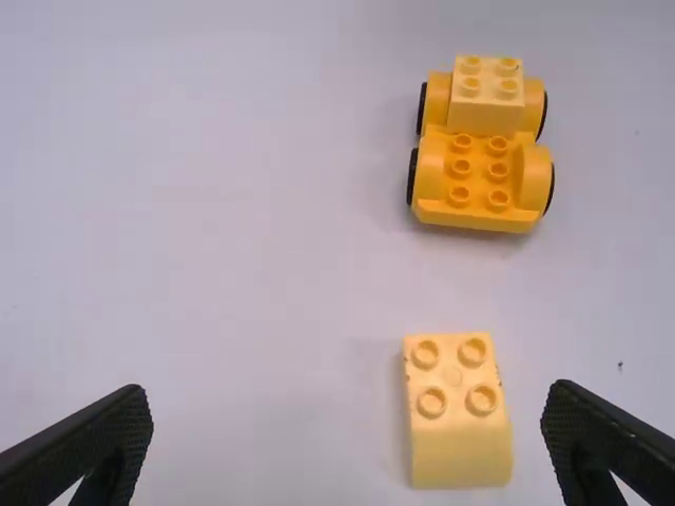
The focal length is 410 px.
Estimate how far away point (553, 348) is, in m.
0.163
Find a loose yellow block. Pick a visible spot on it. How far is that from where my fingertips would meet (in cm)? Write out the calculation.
Where the fingertips would meet: at (348, 406), depth ≈ 9.5 cm
Loose yellow block: at (461, 459), depth ≈ 13.3 cm
Ahead = object depth - fingertip depth = 13.3 - 9.5 = 3.8 cm
Right of the fingertips ≈ 3.7 cm
Down from the fingertips ≈ 3.1 cm
Distance = sqrt(ahead^2 + right^2 + down^2) = sqrt(3.8^2 + 3.7^2 + 3.1^2) = 6.1 cm
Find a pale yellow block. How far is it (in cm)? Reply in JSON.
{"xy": [485, 115], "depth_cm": 18.6}
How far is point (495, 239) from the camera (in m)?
0.191
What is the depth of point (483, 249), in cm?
18.9
